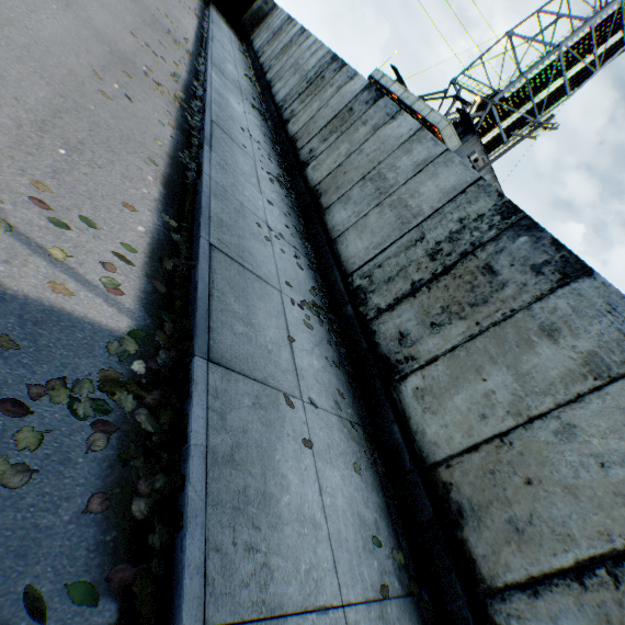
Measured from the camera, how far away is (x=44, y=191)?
3.12 metres

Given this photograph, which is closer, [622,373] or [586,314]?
[622,373]

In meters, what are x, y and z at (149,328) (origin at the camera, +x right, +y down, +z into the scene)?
(-1.46, 0.13, 3.18)

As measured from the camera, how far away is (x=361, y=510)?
3.79 meters

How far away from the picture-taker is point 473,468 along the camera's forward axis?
4.05 metres

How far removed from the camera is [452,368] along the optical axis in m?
4.70

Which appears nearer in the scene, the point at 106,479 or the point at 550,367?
the point at 106,479

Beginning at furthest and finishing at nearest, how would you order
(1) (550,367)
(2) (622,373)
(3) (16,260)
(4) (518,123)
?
(4) (518,123), (1) (550,367), (2) (622,373), (3) (16,260)

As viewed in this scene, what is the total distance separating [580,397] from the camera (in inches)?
145

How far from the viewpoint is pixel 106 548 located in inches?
80.1

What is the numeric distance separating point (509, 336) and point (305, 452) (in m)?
2.91

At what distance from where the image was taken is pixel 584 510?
3.31 meters

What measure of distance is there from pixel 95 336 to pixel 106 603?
168 centimetres

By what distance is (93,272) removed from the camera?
3.04 meters

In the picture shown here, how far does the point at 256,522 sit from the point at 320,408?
1785mm

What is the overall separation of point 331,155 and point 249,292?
6.43 meters

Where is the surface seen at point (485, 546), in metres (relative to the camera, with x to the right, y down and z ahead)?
(1.78, 2.40, 3.68)

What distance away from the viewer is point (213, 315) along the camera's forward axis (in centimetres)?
369

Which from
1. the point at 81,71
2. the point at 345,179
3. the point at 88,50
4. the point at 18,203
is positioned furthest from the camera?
the point at 345,179

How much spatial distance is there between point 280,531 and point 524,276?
13.7 feet

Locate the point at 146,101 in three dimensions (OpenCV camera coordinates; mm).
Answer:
(-2875, -3670, 5996)

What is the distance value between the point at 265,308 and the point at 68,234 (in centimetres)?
230

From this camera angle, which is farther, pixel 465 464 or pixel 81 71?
pixel 81 71
